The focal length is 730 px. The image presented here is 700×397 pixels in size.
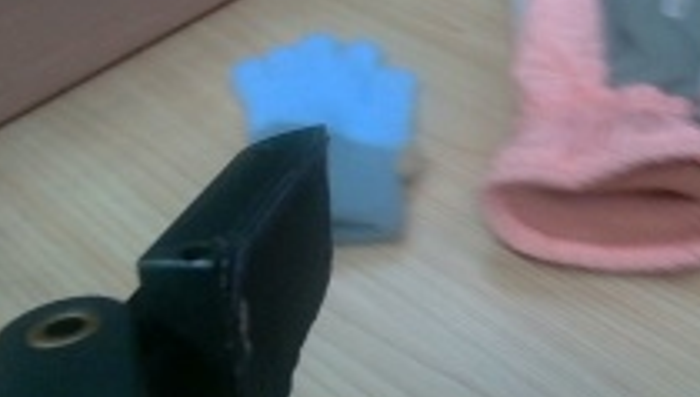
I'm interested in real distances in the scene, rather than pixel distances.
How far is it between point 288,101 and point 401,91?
53 millimetres

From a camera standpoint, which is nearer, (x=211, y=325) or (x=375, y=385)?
(x=211, y=325)

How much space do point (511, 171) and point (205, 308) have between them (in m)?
0.20

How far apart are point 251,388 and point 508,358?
0.632 ft

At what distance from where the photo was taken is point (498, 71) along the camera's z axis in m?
0.35

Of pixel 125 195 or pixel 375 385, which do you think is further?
pixel 125 195

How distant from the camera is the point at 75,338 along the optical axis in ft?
0.23

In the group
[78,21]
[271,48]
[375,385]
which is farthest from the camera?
[271,48]

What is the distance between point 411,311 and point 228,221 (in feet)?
0.66

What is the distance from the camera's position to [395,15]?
396 millimetres

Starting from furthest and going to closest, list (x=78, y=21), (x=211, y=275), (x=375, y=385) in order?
(x=78, y=21), (x=375, y=385), (x=211, y=275)

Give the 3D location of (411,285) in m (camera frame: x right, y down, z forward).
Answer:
(0.024, 0.033, 0.278)

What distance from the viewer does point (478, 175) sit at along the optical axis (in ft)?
1.02

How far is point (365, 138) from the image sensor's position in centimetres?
31.9

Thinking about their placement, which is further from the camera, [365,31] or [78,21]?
[365,31]

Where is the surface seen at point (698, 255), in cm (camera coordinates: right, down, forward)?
(12.8, 2.2, 25.1)

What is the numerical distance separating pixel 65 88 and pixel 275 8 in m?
0.11

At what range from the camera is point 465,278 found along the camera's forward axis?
276mm

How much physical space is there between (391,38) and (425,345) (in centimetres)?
18.3

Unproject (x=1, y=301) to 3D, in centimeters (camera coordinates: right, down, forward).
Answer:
(-12.6, 3.7, 29.9)

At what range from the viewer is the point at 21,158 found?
1.153 feet

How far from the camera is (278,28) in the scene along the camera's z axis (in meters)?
0.40

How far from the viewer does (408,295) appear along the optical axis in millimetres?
275
